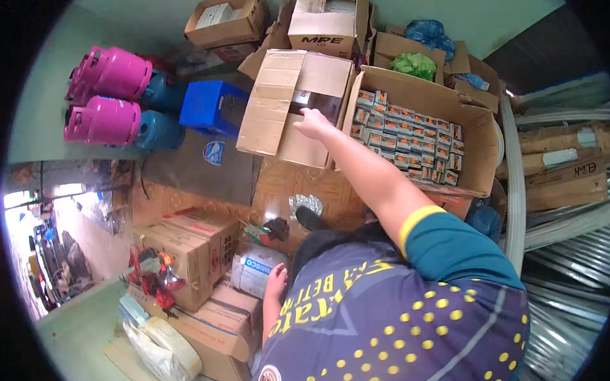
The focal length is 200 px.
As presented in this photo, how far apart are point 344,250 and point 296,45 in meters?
0.92

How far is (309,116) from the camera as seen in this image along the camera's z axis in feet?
1.74

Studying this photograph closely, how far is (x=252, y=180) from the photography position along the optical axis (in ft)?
4.87

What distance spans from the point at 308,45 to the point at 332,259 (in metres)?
0.91

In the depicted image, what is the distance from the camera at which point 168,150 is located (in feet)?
4.94

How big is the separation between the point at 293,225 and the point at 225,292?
702mm

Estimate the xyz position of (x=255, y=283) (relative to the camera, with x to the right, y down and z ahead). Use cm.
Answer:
(-32.0, 58.5, 117.3)

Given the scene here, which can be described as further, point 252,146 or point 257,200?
point 257,200

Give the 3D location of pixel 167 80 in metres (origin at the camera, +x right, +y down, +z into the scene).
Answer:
(-1.046, -0.826, 1.108)

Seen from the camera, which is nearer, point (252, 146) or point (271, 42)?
point (252, 146)

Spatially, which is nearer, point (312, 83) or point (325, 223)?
point (312, 83)

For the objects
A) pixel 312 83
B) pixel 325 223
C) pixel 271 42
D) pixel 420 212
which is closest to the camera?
pixel 420 212

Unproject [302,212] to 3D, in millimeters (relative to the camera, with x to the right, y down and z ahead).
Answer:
(-15, 154, 1455)

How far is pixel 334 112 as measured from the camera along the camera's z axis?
826 millimetres

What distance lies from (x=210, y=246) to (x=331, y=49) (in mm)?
1245

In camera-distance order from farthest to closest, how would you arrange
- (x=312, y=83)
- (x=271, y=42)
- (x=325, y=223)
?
(x=325, y=223) > (x=271, y=42) > (x=312, y=83)

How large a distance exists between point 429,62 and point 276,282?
1351 mm

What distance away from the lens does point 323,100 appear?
82.1 centimetres

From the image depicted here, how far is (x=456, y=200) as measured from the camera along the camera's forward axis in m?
0.83

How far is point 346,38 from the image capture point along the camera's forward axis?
2.323ft

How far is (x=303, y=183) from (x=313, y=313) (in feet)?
4.00

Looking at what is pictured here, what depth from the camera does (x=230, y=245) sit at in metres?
1.39

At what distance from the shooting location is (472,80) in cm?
95.7
